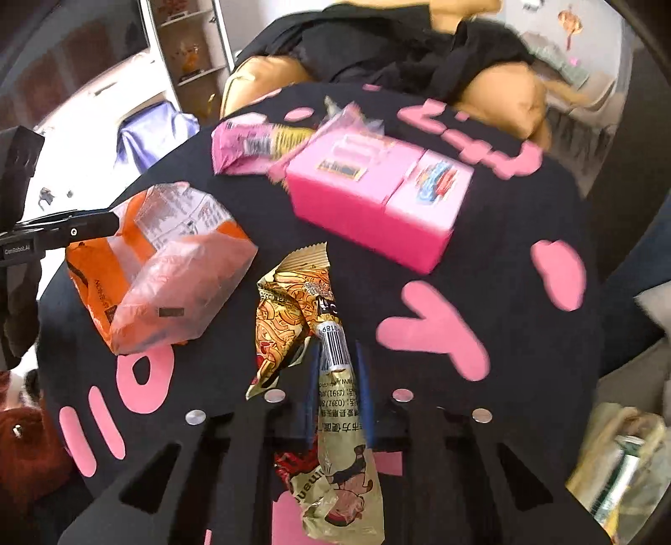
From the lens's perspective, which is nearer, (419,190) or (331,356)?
(331,356)

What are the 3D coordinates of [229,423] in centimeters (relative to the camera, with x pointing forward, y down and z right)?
(6.7, 4.4, -3.3)

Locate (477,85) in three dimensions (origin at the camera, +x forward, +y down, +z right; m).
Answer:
(0.320, -0.363, 0.262)

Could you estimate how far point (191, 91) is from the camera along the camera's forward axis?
1.183m

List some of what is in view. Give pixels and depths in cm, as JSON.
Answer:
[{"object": "yellow noodle wrapper", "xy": [331, 403], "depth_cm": 9.7}]

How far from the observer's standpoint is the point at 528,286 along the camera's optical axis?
152mm

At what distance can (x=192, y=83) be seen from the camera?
1.148 m

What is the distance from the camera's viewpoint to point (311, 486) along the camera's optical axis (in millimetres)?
82

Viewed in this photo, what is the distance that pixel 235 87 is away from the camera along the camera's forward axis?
17.44 inches

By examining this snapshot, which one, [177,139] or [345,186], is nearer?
[345,186]

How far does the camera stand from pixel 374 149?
156 millimetres

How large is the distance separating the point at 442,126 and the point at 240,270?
1.036 feet

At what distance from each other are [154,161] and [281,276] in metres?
1.736

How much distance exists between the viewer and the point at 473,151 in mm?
248

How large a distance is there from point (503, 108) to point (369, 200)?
1.293 feet

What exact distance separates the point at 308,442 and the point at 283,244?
13.8 centimetres

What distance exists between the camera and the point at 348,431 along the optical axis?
0.300 feet

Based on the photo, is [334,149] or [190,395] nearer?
[190,395]
